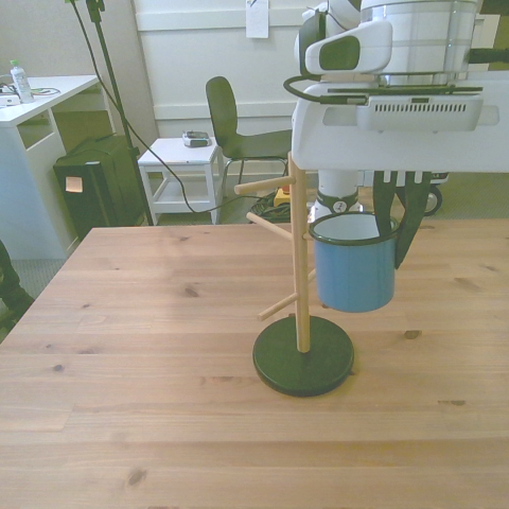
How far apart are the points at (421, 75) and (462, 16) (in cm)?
4.7
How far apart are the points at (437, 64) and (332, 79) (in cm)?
7.8
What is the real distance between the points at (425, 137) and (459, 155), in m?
0.033
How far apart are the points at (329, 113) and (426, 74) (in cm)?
8.4
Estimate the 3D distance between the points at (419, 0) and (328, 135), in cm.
11.7
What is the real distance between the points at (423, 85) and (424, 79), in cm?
0.5
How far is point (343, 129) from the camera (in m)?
0.356
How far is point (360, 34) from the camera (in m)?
0.311
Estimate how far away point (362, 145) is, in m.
0.358
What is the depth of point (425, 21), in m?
0.290
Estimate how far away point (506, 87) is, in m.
0.321
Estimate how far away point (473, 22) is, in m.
0.306
